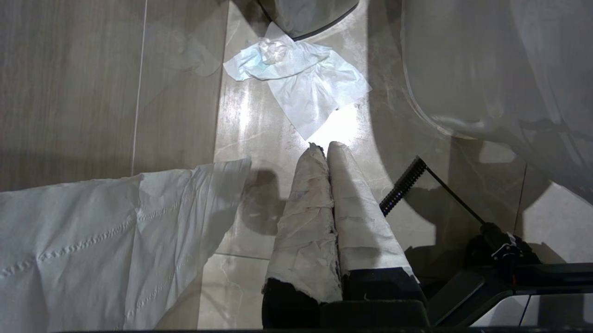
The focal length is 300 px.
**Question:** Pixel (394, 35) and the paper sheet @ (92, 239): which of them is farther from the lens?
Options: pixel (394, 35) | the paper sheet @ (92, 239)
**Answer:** pixel (394, 35)

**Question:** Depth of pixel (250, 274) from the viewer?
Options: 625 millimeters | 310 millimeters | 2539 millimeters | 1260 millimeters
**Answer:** 625 millimeters

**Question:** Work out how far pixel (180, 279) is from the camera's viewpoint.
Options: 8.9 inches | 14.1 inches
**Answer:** 8.9 inches

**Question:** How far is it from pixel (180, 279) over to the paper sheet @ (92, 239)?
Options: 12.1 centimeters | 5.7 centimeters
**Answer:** 12.1 centimeters

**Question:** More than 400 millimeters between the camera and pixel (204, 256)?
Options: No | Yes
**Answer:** No

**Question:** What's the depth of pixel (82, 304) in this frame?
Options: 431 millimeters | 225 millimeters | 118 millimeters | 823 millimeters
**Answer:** 118 millimeters

